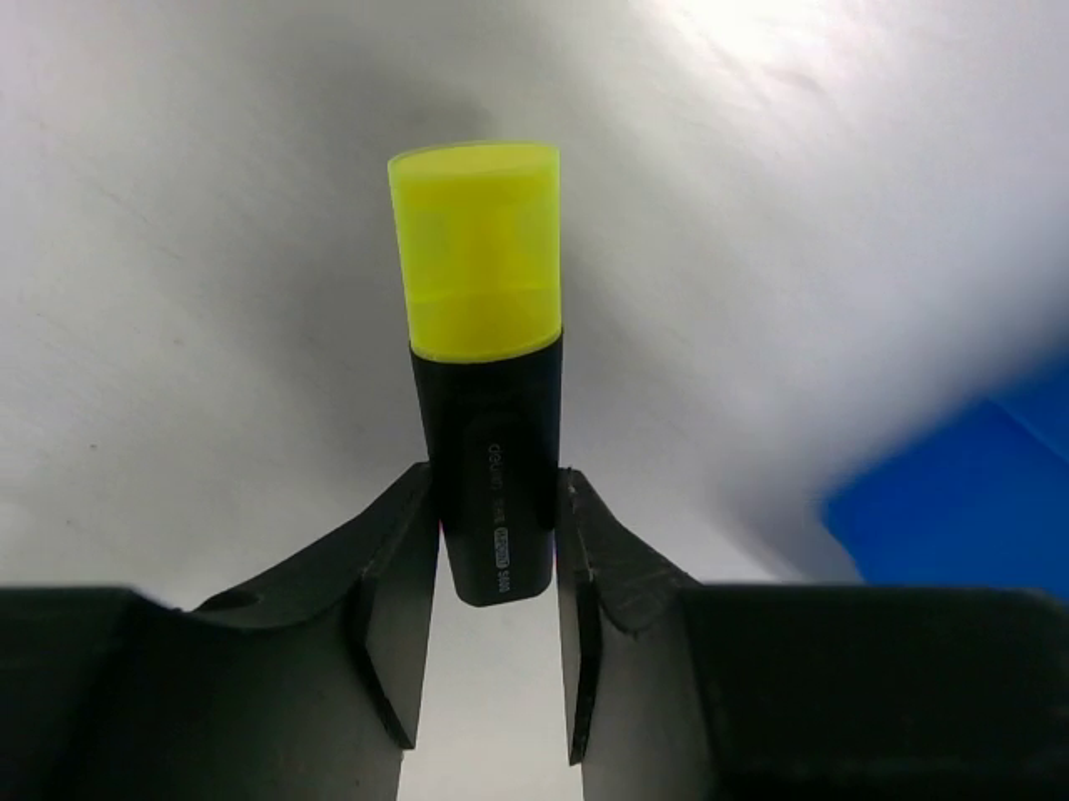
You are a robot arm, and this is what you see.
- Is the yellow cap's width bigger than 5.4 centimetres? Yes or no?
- no
